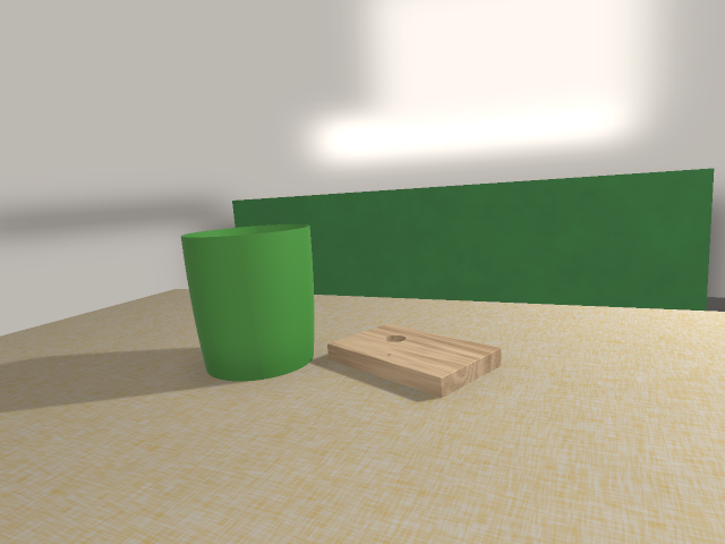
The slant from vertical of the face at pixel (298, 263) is 1°.
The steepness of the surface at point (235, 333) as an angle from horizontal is 86°.
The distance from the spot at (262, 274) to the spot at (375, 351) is 14.1 centimeters.
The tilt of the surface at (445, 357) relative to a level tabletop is 0°.
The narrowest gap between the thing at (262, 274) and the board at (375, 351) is 1.7 centimeters.
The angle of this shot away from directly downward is 80°.
